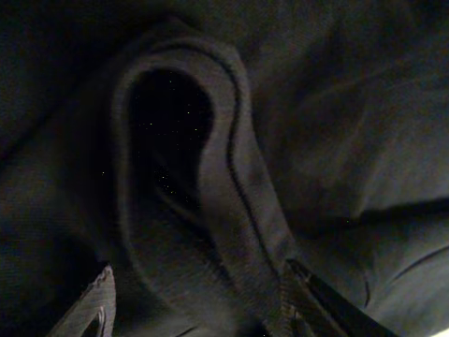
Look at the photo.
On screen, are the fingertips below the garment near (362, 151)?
yes
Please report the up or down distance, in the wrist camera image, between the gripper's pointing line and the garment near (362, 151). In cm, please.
0.9 up
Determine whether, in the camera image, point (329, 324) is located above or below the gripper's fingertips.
below
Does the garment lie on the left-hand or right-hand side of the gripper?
right
